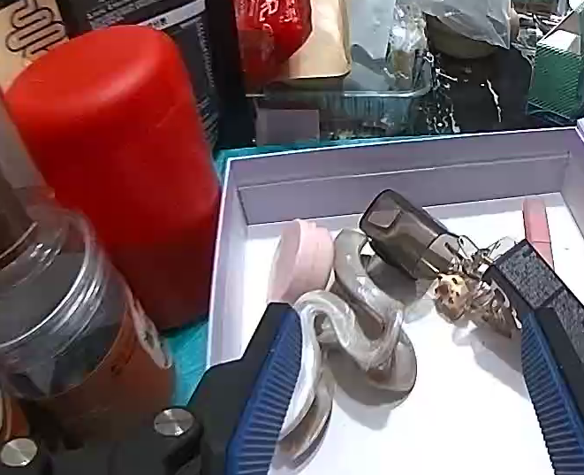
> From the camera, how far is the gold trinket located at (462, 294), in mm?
roughly 279 millimeters
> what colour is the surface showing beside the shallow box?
teal
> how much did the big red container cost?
can't tell from a photo
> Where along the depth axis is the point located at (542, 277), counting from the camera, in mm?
roughly 238 millimeters
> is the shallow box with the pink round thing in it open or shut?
open
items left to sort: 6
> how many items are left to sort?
there are 6 items left to sort.
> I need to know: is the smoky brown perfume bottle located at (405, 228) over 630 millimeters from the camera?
no
